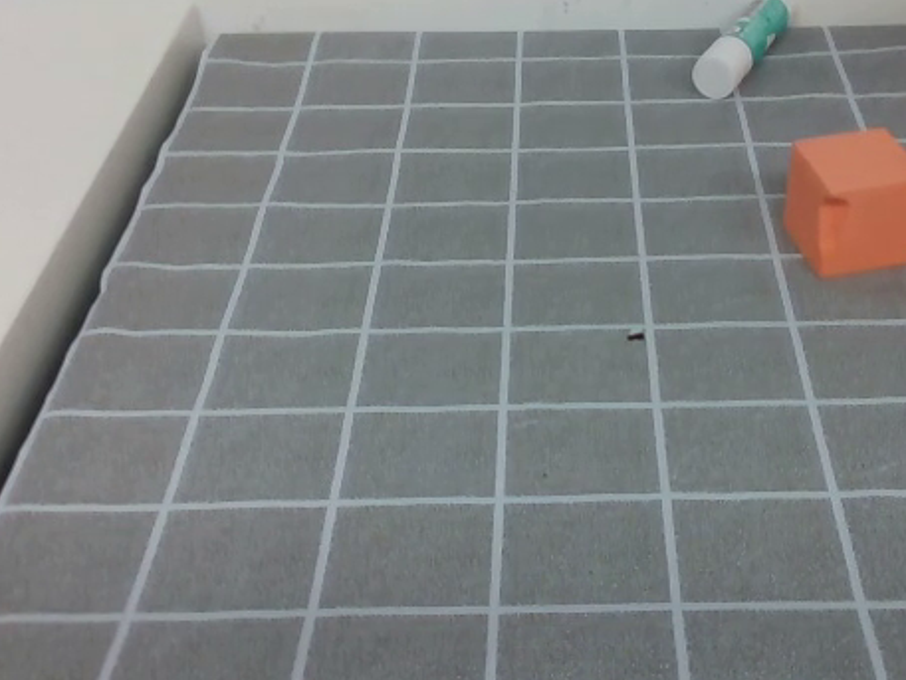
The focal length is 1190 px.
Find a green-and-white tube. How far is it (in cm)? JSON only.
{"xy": [740, 48], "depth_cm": 52.7}
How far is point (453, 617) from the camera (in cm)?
32.2
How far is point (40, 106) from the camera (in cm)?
51.1
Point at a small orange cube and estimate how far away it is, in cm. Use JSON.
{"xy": [857, 203], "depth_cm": 41.7}
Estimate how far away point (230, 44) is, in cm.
58.2
